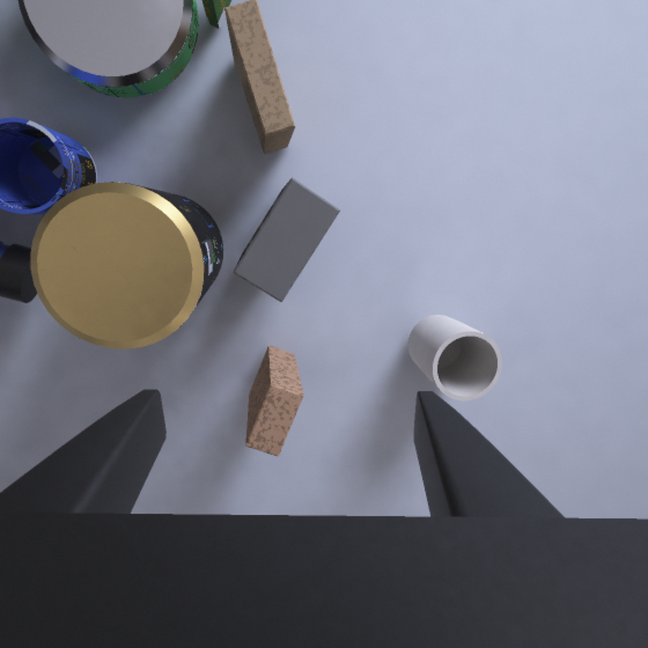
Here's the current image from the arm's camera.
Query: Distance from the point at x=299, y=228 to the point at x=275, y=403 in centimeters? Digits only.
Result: 9.4
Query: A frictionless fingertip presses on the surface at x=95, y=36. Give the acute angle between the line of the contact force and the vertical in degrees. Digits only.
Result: 0
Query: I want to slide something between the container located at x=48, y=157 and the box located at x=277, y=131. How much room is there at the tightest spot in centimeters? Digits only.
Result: 9.5
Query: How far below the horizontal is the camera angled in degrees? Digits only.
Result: 77
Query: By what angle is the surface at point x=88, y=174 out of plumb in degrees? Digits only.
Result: 1
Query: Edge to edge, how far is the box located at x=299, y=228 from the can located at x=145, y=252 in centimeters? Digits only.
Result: 1.1
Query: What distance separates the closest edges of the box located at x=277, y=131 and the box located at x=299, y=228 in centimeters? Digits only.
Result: 2.3
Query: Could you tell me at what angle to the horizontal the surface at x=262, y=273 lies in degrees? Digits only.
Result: 0
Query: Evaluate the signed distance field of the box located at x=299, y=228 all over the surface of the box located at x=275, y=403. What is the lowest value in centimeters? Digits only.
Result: 4.6
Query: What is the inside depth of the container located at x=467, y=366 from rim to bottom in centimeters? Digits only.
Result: 5.2
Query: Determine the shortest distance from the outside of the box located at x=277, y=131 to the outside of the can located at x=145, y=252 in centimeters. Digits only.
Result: 4.8
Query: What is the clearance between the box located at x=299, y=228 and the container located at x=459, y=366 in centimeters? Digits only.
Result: 9.6
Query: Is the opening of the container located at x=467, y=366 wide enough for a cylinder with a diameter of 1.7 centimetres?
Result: yes
